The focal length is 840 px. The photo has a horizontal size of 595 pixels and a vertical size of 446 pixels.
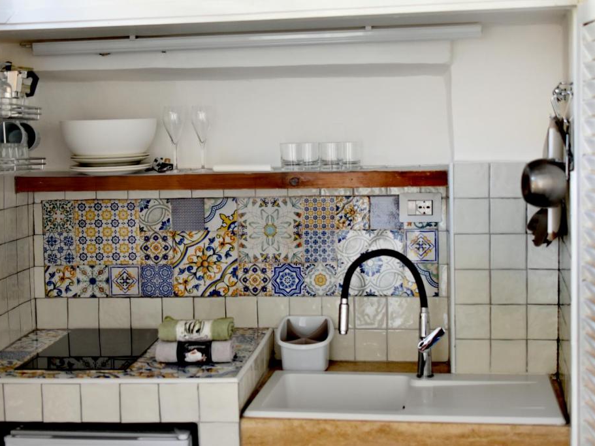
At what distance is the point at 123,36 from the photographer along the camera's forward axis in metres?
2.80

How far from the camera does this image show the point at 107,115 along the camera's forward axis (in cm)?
308

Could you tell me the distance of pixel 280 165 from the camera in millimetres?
3006

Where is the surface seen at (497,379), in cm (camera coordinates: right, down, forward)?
(66, 51, 277)

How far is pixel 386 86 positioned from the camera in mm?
2960

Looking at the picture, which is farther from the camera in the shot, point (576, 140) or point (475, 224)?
point (475, 224)

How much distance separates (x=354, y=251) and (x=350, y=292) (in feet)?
0.49

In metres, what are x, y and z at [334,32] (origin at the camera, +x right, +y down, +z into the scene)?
(0.12, -0.60, 2.66)

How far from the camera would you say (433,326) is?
118 inches

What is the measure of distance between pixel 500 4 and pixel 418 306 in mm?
1124

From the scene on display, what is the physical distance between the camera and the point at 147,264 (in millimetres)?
3108

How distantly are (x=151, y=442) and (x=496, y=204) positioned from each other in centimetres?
132

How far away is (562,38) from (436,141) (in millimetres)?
537

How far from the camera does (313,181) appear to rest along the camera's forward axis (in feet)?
9.07

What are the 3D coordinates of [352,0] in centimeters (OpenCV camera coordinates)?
(16, -64, 242)

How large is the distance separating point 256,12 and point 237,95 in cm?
59

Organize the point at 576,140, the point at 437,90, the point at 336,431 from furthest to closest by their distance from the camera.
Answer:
the point at 437,90, the point at 336,431, the point at 576,140

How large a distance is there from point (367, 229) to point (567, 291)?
769 mm

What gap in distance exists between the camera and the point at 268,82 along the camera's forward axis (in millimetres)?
3010

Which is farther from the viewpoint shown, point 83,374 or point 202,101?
point 202,101

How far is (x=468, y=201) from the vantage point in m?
2.78

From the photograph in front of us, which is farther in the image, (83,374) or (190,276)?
(190,276)

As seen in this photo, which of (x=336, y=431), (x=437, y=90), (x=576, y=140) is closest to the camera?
(x=576, y=140)
